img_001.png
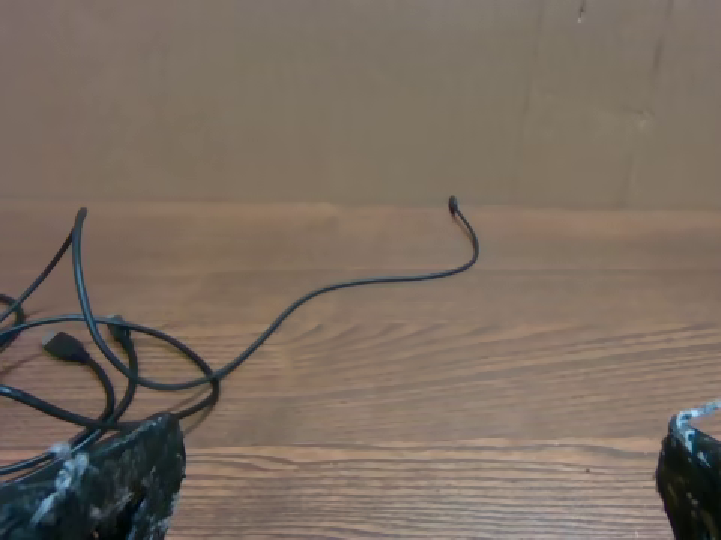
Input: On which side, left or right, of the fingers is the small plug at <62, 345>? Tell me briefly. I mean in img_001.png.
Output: Left, judging by the image.
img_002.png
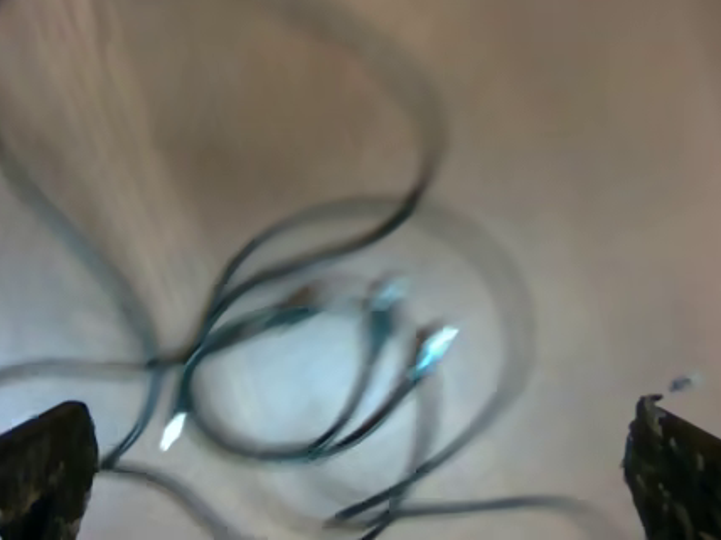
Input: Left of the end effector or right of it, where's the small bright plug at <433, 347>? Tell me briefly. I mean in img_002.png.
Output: I'm going with right.
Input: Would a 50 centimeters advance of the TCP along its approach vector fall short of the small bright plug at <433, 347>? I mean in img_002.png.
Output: no
